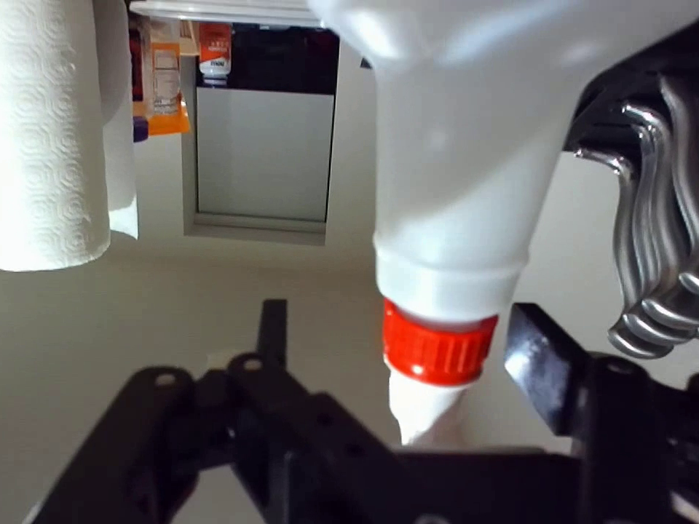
* **far object the paper towel roll located at column 31, row 137 vs the spot at pixel column 156, row 215:** The spot at pixel column 156, row 215
* **depth at the spot at pixel column 190, row 170:** 4.5 m
* **farther one between the spot at pixel column 202, row 139 and the spot at pixel column 65, row 370:** The spot at pixel column 202, row 139
* **the spot at pixel column 341, row 420 distance from viewpoint:** 0.1 m
* **Euclidean distance the paper towel roll located at column 31, row 137 to the spot at pixel column 341, row 420:** 0.5 m
* **point-to-point distance the spot at pixel column 202, row 139–the spot at pixel column 67, row 502:** 4.7 m
